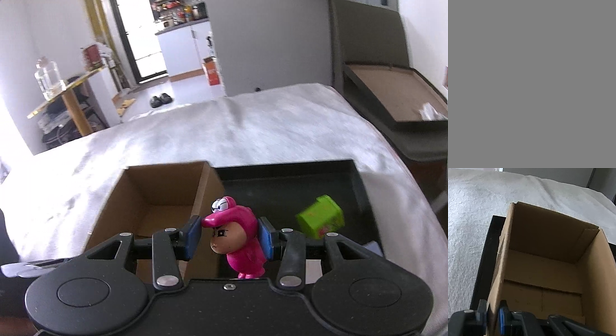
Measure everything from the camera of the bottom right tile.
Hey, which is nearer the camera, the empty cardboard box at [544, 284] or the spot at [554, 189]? The empty cardboard box at [544, 284].
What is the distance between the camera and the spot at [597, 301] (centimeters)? Estimated at 21.4 cm.
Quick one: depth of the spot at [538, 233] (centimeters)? About 25.0 cm from the camera.
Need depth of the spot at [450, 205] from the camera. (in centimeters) Around 37.6 cm.
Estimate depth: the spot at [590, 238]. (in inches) 10.0 in.
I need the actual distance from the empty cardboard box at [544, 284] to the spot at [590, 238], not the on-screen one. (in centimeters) Close to 10.1 cm.
